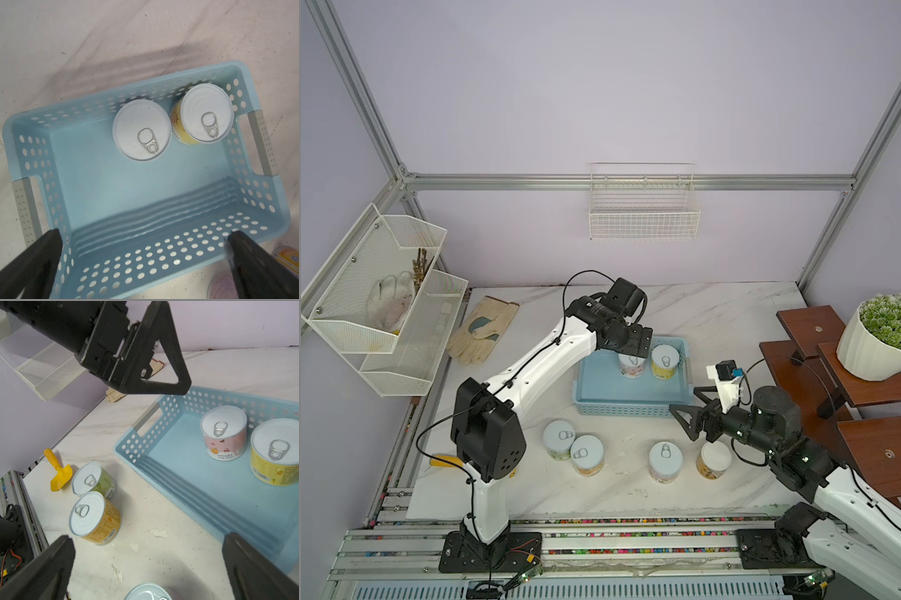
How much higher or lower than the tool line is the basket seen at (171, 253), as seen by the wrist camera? down by 13.0cm
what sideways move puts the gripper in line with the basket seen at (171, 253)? right by 3.2cm
